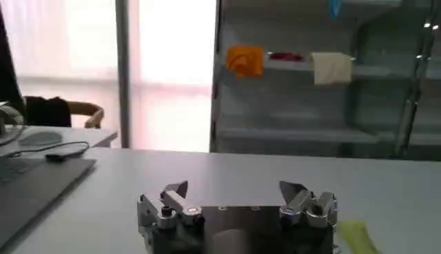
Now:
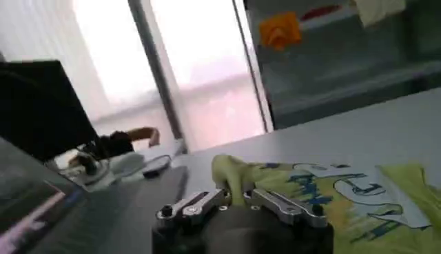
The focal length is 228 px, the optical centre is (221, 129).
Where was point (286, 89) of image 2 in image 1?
[240, 114]
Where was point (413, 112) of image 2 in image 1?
[310, 171]
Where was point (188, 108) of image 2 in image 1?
[143, 100]
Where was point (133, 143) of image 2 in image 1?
[72, 115]
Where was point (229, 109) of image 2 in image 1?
[182, 114]
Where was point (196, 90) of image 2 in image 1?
[157, 85]
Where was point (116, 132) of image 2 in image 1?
[57, 98]
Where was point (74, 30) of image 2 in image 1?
out of view
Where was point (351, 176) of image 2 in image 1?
hidden
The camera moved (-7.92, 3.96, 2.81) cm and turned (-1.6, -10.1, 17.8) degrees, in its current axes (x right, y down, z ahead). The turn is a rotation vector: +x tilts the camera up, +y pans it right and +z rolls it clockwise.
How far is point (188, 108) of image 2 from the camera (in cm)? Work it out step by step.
In image 1: (143, 100)
Lens distortion: small
With the camera's turn undone = (143, 100) rotated by (1.6, 10.1, -17.8) degrees = (179, 113)
Parallax in x = 179 - 188 = -9 px, too small to triangulate
Depth: about 182.0 cm
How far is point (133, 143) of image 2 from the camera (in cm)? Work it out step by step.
In image 1: (72, 115)
Lens distortion: small
With the camera's turn undone = (72, 115) rotated by (1.6, 10.1, -17.8) degrees = (125, 146)
Parallax in x = 125 - 133 = -8 px, too small to triangulate
Depth: about 181.6 cm
